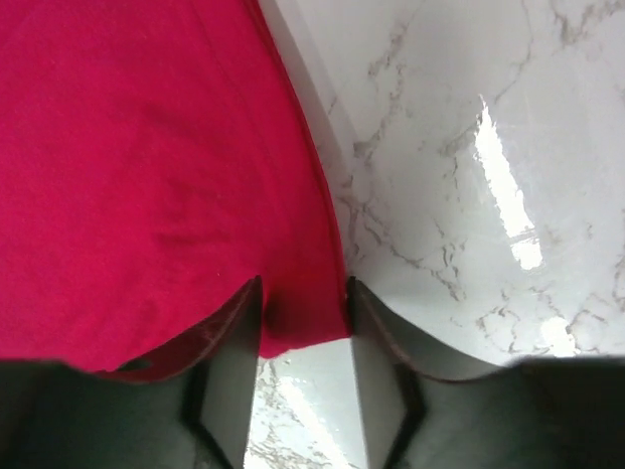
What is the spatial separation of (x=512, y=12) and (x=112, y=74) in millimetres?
125

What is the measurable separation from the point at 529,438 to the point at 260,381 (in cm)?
17.1

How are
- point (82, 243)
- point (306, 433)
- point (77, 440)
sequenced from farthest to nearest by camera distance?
point (306, 433) → point (82, 243) → point (77, 440)

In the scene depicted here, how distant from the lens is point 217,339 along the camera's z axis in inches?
3.49

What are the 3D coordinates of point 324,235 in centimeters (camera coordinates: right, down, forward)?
(0.4, 0.0, 14.0)

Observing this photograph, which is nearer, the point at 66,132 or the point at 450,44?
the point at 450,44

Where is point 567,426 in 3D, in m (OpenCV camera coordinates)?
(0.020, 0.015, 0.031)

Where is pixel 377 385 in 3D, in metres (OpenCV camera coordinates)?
(0.014, 0.032, 0.084)

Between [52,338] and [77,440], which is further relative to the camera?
[52,338]

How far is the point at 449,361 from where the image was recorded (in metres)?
0.074

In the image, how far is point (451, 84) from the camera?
0.114 m

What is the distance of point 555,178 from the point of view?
0.118m

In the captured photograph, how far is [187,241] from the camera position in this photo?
153mm

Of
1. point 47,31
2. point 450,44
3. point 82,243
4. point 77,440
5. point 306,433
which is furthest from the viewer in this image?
point 306,433

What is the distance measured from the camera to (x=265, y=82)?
4.82 inches

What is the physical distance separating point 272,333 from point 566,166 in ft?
0.395

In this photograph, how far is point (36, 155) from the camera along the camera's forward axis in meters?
0.155

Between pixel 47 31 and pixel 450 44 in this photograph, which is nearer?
pixel 450 44

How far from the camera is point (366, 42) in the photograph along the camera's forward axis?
0.377 ft

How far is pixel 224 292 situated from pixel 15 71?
4.42 inches

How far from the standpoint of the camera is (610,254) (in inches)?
4.88

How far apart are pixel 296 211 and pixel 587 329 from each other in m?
0.109

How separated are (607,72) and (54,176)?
19.1 centimetres
